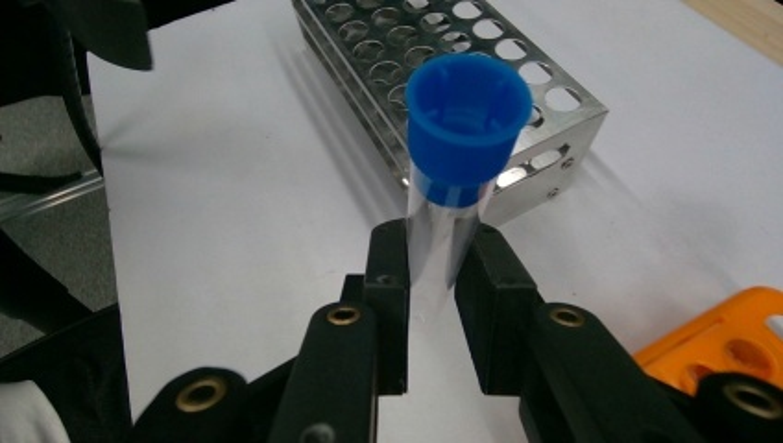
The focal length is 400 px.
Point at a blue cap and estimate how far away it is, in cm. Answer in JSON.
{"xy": [468, 100], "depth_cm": 5.6}
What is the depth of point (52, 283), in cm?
45.2
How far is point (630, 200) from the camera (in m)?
0.26
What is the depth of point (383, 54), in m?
0.24
